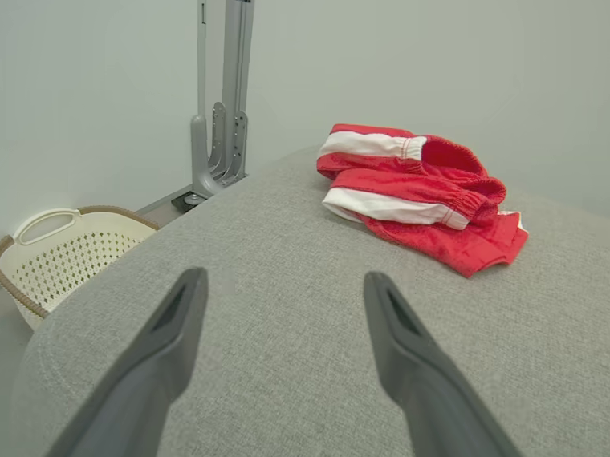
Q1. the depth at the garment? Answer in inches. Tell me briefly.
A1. The camera is separated from the garment by 11.9 inches.

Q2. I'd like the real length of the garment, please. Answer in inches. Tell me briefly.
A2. The object referred to as the garment is roughly 7.7 inches long.

